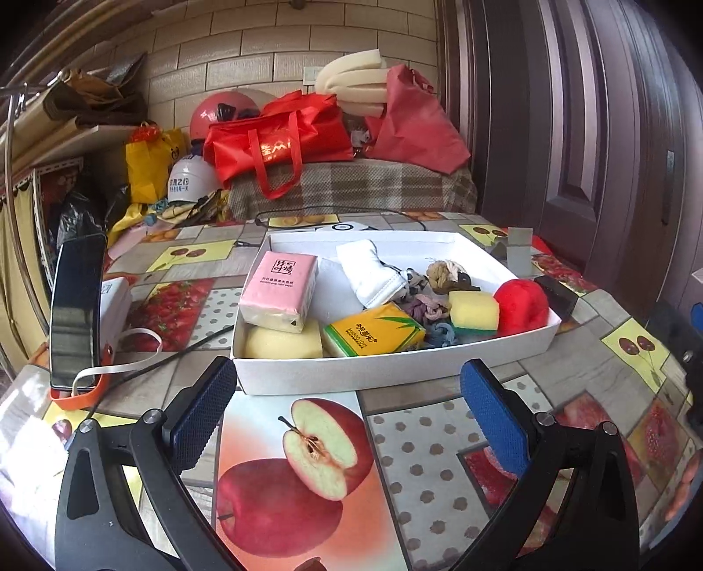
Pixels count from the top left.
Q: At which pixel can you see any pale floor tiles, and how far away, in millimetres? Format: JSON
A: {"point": null, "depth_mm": null}
Q: Locate a white box with one point. Format: JSON
A: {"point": [396, 369]}
